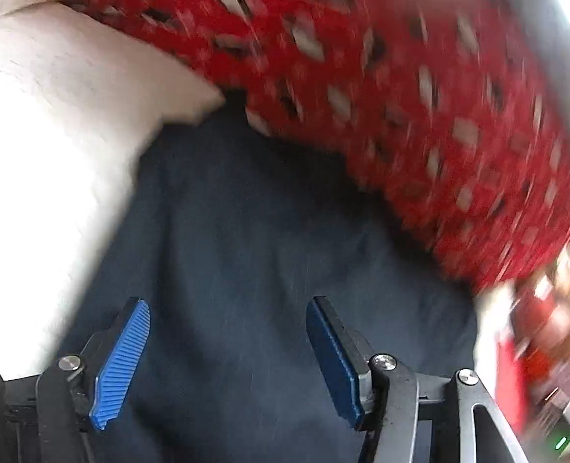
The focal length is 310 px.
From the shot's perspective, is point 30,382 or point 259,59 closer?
point 30,382

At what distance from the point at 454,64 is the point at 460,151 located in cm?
12.0

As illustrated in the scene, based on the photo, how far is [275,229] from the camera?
9.44 inches

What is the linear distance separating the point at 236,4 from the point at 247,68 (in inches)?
2.99

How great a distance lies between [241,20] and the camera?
0.816 feet

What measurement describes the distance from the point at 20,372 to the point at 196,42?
33.3cm

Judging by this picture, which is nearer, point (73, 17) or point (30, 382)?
point (30, 382)

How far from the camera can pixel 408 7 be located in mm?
211

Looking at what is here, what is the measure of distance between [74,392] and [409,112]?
0.36 metres

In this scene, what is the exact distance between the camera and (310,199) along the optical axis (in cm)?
27.9

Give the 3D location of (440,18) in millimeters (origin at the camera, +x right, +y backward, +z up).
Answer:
(159, -211, 196)

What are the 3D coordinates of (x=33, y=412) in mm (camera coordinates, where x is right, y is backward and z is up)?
(-63, -49, -50)

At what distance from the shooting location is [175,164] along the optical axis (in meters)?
0.21

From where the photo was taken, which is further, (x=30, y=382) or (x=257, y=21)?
(x=257, y=21)

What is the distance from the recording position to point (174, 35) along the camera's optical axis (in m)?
0.27

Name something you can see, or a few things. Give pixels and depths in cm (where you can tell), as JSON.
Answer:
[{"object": "green light", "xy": [560, 443]}, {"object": "red penguin-print blanket", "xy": [342, 47], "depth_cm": 26.0}, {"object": "dark navy garment", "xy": [258, 275]}]

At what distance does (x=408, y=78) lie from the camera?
273 millimetres

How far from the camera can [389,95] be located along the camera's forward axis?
295 mm
